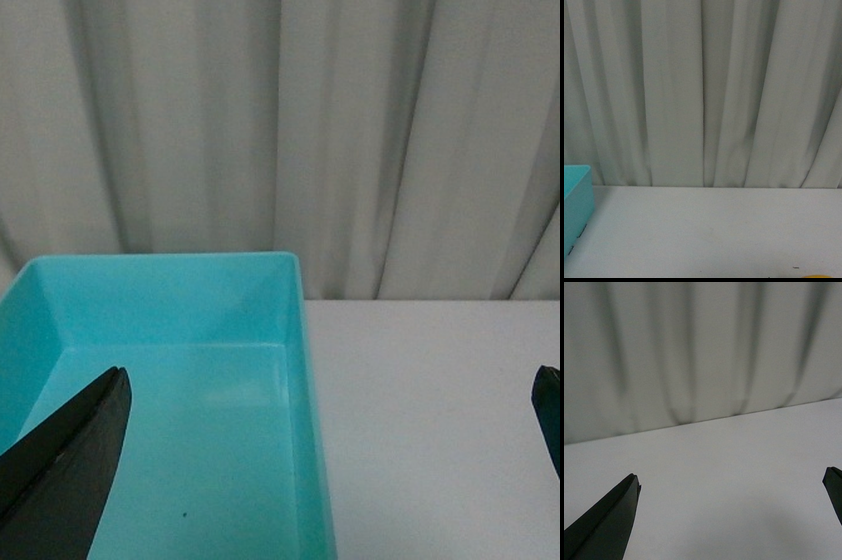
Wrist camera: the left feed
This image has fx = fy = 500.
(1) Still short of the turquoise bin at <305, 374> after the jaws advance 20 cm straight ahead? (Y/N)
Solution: N
